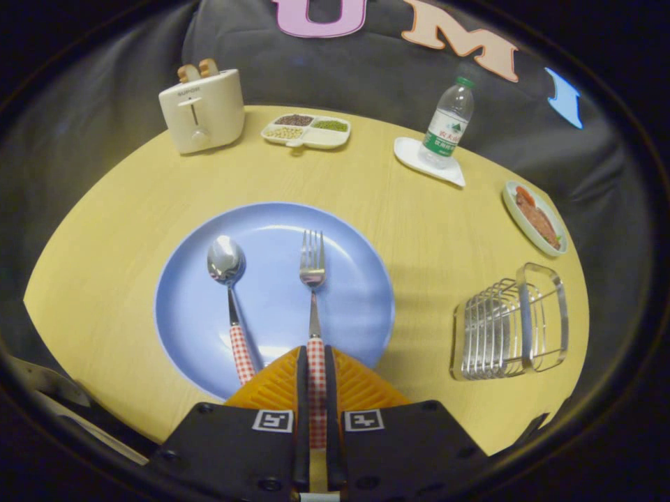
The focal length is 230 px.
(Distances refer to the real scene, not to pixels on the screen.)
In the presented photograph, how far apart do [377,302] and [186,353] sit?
18.1 cm

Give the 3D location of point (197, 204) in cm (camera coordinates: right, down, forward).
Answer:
(-18.9, -7.7, 27.1)

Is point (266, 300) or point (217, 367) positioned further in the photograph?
point (266, 300)

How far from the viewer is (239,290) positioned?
20.1 centimetres

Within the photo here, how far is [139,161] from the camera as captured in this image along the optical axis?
0.324 metres

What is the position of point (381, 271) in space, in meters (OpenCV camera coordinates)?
(0.043, 0.022, 0.208)

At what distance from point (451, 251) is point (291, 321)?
0.741ft

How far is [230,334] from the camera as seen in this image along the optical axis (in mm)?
161

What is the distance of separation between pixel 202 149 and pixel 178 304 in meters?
0.333

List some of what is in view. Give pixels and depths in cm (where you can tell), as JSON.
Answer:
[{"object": "bottle", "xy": [448, 123], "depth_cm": 29.4}, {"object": "round wooden table", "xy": [146, 208], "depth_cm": 25.7}, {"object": "blue plate", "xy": [276, 231], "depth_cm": 24.3}, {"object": "wire cutlery holder", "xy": [510, 323]}, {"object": "divided tray", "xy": [307, 131], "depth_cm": 38.0}, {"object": "toaster", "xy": [202, 111], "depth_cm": 25.7}]

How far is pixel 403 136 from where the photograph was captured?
1.484 ft

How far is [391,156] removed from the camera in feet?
1.260

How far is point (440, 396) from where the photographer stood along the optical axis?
0.572 ft

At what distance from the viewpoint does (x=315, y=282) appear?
0.203 meters

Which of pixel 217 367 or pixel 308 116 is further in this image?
pixel 308 116

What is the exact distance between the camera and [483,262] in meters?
0.276

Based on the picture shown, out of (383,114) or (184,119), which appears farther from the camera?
(383,114)

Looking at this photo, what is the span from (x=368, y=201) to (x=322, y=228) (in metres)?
0.100
